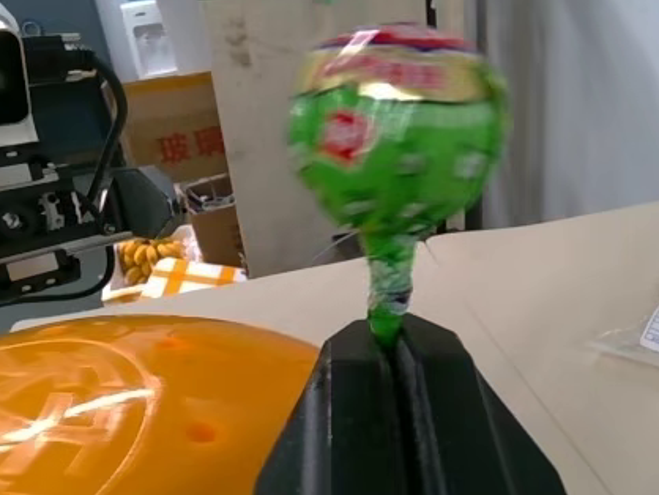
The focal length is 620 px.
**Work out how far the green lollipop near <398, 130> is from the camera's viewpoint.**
Close to 8.5 centimeters.

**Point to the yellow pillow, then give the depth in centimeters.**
This photo doesn't show any yellow pillow.

